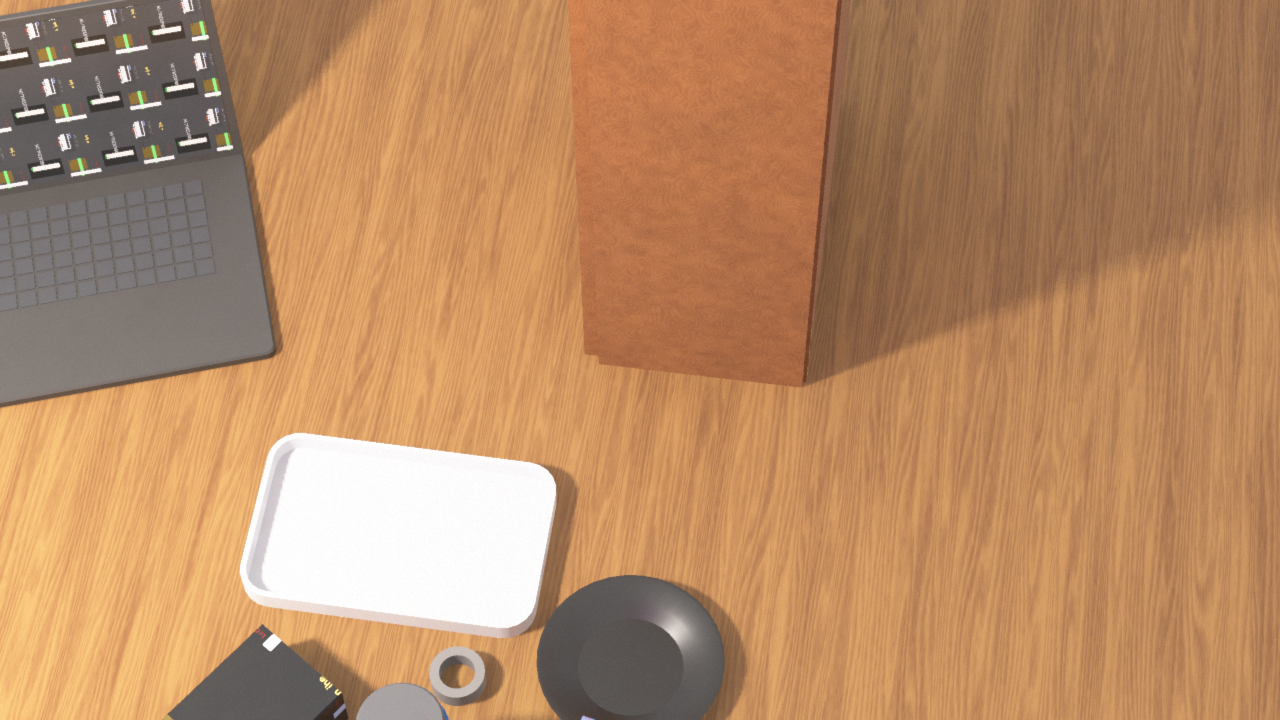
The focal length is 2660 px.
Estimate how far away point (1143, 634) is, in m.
2.372
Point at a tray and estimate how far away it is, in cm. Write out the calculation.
Pixel: (400, 535)
Opposite edges: (253, 515), (546, 554)
Size in the image = sqrt((546 - 253)^2 + (554 - 515)^2) = 296 px
Physical size: about 27.3 cm
Depth = focal length * physical size / size in the image = 2660 * 27.3 / 296 = 245.3 cm
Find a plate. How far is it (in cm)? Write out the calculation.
Pixel: (630, 653)
Opposite edges: (538, 647), (723, 647)
Size in the image = 723 - 538 = 185 px
Physical size: about 16.3 cm
Depth = focal length * physical size / size in the image = 2660 * 16.3 / 185 = 234.4 cm
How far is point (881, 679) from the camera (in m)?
2.352
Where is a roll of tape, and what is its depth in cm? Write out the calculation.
Pixel: (459, 693)
Opposite edges: (452, 647), (462, 705)
Size in the image = sqrt((462 - 452)^2 + (705 - 647)^2) = 59 px
Physical size: about 5.4 cm
Depth = focal length * physical size / size in the image = 2660 * 5.4 / 59 = 243.5 cm
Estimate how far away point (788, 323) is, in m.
2.410
